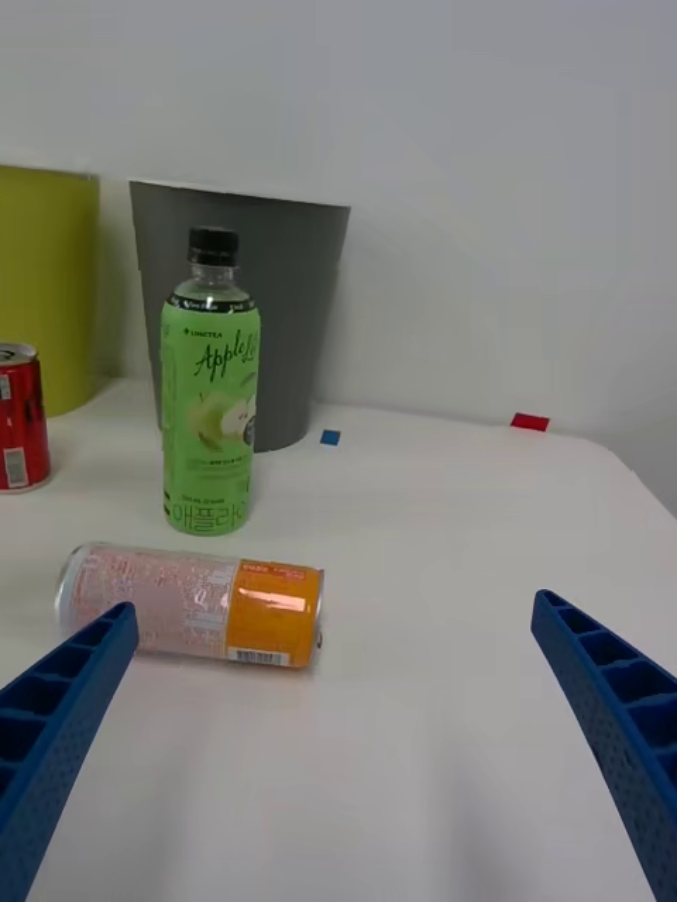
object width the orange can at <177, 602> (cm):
5
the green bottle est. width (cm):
6
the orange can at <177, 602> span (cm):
13
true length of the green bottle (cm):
20
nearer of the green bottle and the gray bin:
green bottle
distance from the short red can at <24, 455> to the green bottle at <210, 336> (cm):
19
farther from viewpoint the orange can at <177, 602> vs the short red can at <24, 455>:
short red can
